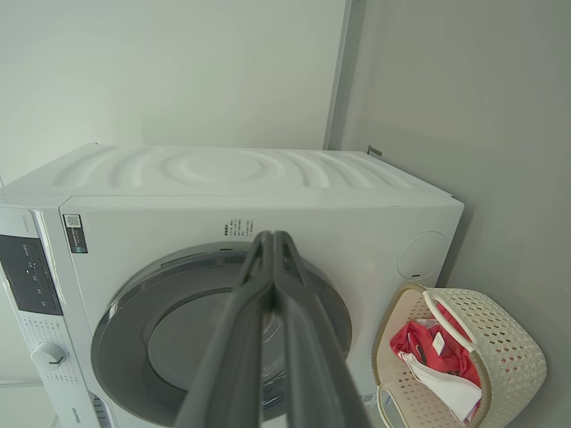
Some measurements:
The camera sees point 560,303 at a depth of 415 millimetres.
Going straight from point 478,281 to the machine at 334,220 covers 310 millimetres.
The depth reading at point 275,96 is 1008 millimetres.
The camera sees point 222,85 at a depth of 973 millimetres.
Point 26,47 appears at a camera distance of 813 millimetres.
